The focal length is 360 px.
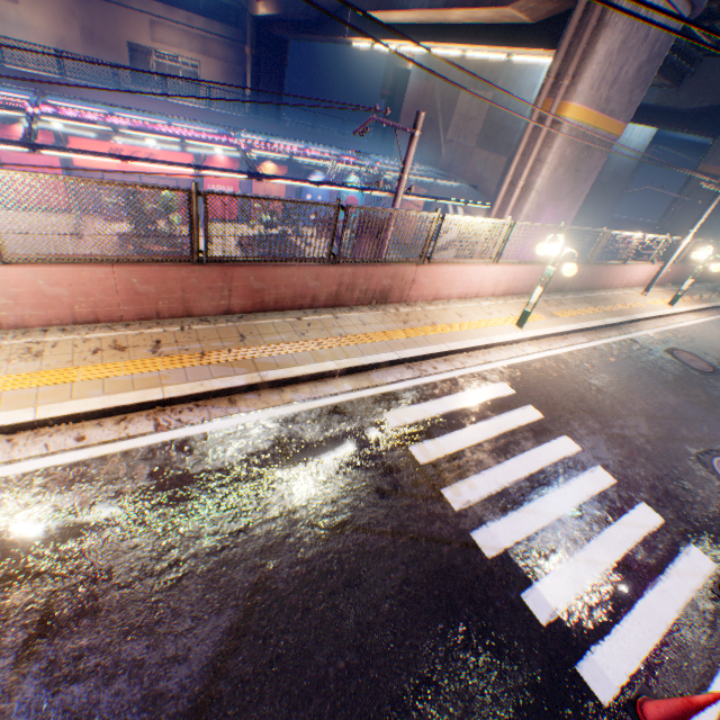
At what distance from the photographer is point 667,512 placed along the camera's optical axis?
18.7 ft

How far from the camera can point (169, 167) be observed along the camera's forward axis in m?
12.8

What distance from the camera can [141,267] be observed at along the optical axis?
5.68 meters

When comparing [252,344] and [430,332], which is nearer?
[252,344]

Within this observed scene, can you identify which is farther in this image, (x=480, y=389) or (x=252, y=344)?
(x=480, y=389)

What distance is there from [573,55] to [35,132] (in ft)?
53.2

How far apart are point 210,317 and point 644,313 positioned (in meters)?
14.7

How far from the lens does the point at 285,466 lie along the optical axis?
4789 mm

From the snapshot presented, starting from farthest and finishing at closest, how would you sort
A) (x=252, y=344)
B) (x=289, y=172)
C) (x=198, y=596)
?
(x=289, y=172)
(x=252, y=344)
(x=198, y=596)

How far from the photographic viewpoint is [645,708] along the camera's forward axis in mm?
3426

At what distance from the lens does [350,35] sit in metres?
19.7

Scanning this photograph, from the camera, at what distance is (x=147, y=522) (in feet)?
12.6

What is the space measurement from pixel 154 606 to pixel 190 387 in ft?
9.07

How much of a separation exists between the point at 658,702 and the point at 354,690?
2846 mm

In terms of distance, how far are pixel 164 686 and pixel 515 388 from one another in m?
7.03

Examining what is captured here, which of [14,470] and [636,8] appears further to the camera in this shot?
[636,8]

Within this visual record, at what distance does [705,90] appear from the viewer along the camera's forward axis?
17.2 meters

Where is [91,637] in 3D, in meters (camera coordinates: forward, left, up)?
(3.03, 2.26, -2.33)

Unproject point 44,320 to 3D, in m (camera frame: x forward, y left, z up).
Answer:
(5.45, 4.77, 0.60)

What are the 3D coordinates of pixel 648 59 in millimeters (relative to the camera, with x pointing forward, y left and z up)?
(10320, -8272, 8627)

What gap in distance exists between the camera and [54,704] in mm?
2688

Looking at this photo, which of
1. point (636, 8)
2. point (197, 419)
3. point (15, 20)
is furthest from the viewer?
point (15, 20)

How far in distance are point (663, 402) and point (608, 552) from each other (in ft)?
18.3
